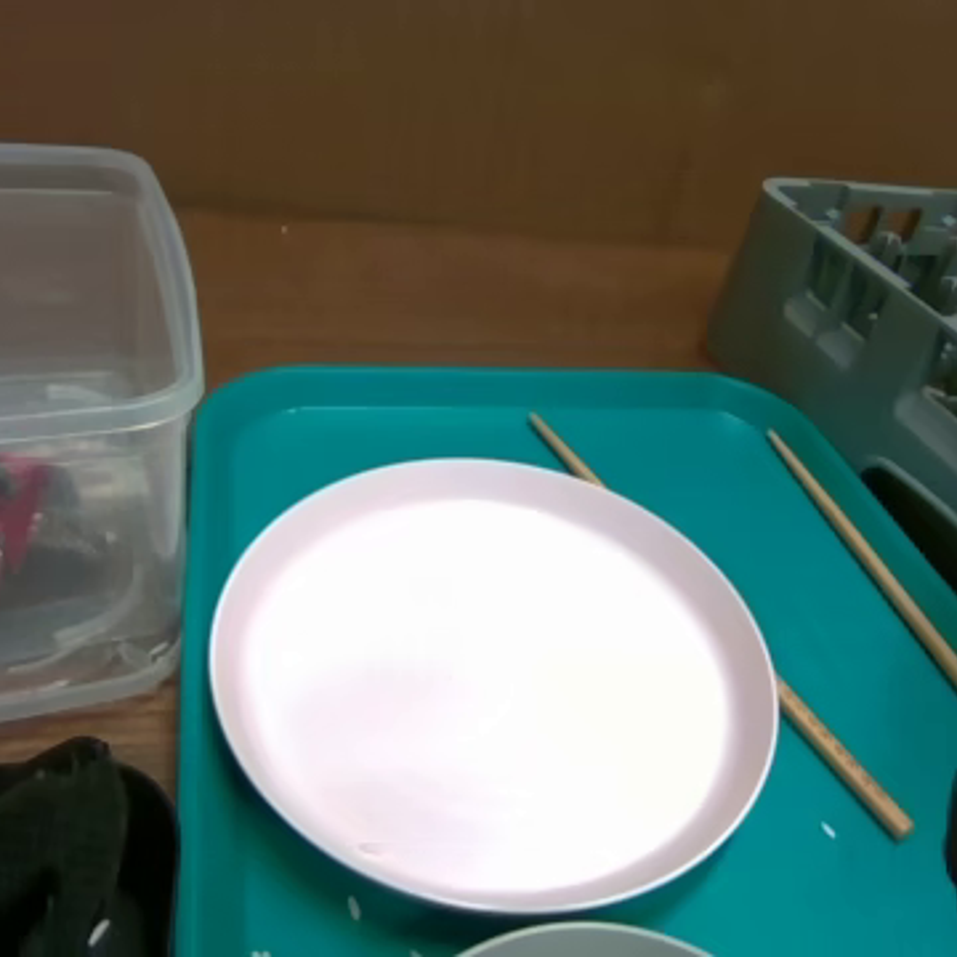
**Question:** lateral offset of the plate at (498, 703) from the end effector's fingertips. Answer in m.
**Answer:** left by 0.013 metres

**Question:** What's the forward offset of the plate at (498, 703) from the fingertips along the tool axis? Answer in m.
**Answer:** 0.153 metres

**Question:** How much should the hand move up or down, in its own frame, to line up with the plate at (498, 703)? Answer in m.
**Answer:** down by 0.119 metres

